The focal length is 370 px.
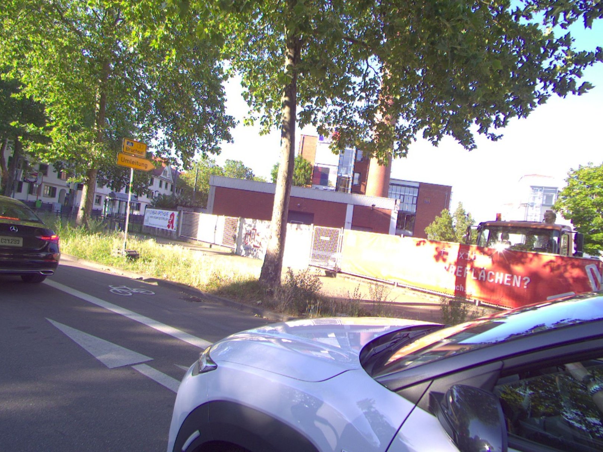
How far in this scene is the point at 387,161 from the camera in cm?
1026

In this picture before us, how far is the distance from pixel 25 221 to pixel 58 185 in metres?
61.6

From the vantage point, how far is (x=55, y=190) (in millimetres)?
57016

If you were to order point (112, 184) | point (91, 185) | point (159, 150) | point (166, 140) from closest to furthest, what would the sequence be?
point (91, 185) → point (159, 150) → point (166, 140) → point (112, 184)

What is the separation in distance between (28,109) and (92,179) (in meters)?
23.0

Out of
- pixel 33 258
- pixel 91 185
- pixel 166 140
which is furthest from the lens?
pixel 166 140

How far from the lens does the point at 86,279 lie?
7924mm

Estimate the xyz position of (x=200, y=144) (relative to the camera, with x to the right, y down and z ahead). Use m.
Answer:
(-5.73, -4.40, 21.03)

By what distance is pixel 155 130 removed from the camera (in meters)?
19.6

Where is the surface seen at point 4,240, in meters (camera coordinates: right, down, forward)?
(-4.44, 0.22, 5.53)

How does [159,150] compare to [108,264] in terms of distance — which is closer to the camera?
[108,264]

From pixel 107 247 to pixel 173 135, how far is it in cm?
1029

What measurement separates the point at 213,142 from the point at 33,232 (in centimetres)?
1485

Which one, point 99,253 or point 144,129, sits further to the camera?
point 144,129

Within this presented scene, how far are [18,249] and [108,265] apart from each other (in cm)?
442

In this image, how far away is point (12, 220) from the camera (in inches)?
234

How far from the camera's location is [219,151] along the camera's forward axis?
61.1 feet

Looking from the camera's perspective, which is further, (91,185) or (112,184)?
(112,184)

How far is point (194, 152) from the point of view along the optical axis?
64.9 feet

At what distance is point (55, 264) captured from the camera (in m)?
6.09

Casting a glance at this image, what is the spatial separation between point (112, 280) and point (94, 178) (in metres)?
9.46

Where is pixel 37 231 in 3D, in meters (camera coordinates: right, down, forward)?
(-4.19, 0.09, 5.86)

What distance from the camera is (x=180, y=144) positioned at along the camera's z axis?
1859cm
